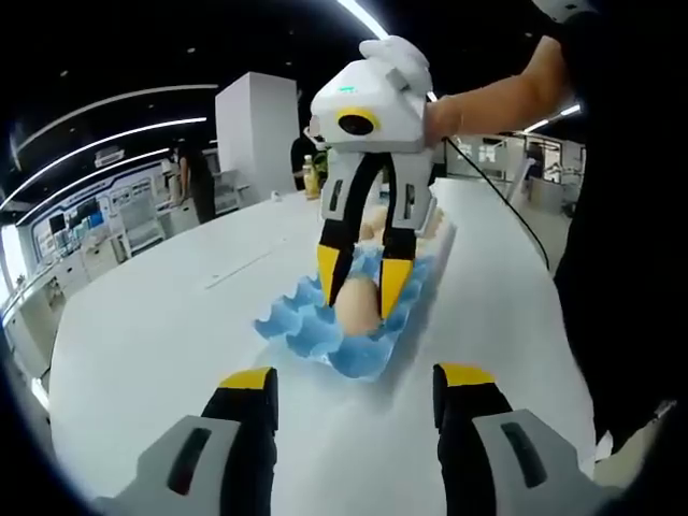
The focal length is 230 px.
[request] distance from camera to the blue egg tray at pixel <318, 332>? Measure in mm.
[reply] Depth: 216 mm.
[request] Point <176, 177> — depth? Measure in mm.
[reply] Somewhere near 2307 mm.
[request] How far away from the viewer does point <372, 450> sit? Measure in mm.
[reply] 124 mm, roughly.
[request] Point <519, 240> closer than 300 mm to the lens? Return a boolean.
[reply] False
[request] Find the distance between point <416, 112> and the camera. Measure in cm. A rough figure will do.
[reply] I'd say 12 cm.
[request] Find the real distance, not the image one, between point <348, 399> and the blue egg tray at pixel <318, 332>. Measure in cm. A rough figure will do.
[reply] The distance is about 7 cm.
